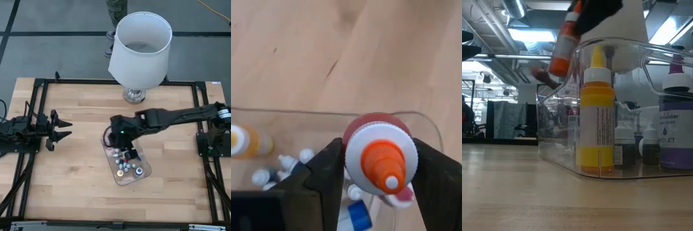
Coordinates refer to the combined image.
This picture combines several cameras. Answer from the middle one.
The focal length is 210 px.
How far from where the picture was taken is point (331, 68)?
31.4 cm

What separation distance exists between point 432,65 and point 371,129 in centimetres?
29.5

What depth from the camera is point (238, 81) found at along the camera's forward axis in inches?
11.65

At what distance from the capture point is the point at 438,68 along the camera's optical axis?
1.091 ft

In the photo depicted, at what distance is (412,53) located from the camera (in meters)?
0.333

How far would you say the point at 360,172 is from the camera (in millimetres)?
80

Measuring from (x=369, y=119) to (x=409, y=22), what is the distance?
309 millimetres

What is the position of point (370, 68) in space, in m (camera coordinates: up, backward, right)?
(0.072, -0.320, 0.037)

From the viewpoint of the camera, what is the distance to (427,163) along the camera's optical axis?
0.260 ft

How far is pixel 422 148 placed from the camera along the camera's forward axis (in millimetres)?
90

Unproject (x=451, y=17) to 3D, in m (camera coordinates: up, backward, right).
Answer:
(0.171, -0.354, 0.184)

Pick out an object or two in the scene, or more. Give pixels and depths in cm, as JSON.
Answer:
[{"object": "red bottle", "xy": [379, 157], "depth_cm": 7.2}]

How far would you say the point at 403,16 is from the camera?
345 mm

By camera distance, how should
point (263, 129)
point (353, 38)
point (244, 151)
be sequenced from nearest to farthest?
point (244, 151) < point (263, 129) < point (353, 38)

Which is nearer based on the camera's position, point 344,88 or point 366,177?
point 366,177

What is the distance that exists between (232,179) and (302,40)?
217 mm

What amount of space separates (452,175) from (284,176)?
22.9 centimetres

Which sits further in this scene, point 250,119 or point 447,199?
point 250,119
